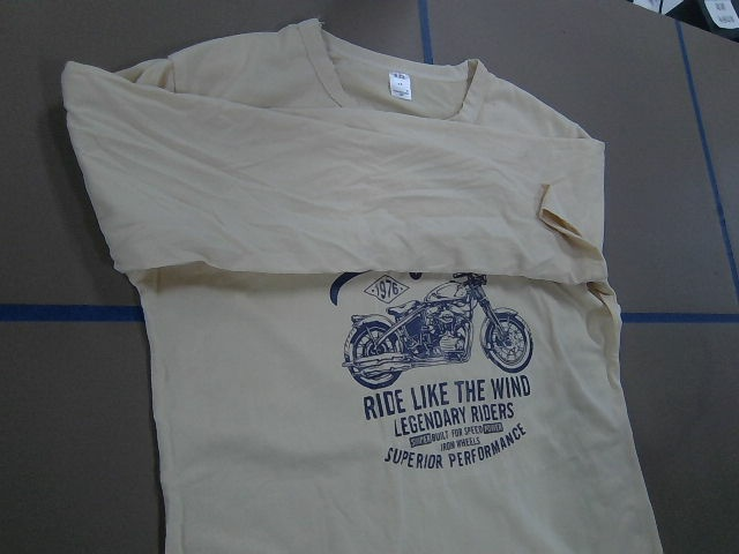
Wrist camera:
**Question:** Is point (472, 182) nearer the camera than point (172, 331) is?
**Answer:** Nope

